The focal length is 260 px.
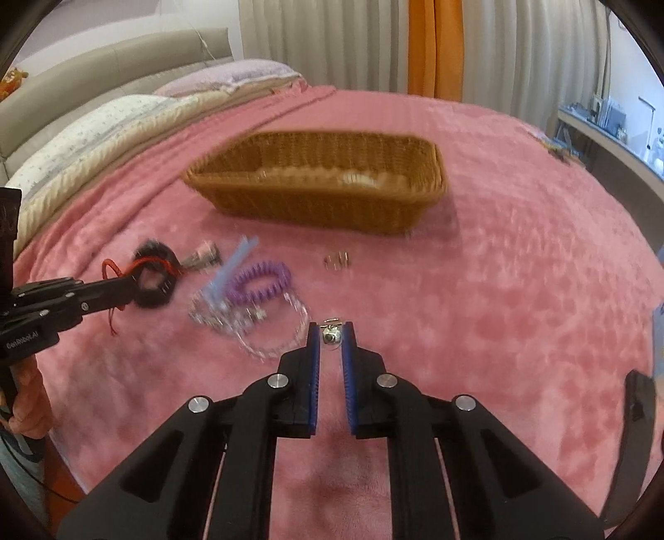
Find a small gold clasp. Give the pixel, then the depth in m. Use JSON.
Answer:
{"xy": [337, 262], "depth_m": 0.224}

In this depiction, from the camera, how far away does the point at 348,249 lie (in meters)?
0.235

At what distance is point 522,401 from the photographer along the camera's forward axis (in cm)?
11.9

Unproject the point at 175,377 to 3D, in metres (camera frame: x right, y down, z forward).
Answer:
(-0.113, 0.077, 0.148)

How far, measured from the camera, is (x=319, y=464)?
0.111 meters

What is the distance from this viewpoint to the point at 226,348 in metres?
0.167

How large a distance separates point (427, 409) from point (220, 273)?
196mm

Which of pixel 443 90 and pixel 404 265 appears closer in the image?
pixel 404 265

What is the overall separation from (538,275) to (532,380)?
11.9 centimetres

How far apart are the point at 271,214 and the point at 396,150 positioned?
193 mm

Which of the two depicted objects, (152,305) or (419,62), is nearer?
(152,305)

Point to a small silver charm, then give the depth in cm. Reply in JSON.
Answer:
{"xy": [331, 335], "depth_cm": 12.9}

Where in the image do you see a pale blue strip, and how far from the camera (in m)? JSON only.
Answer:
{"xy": [233, 270], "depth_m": 0.217}

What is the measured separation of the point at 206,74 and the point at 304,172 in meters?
0.873

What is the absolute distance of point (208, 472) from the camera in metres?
0.049

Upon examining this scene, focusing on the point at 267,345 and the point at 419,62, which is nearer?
the point at 267,345

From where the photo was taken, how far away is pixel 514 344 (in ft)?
0.495

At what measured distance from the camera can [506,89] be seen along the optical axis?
1.201m

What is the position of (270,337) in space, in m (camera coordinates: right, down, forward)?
(-0.043, 0.047, 0.173)

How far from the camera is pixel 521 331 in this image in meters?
0.157
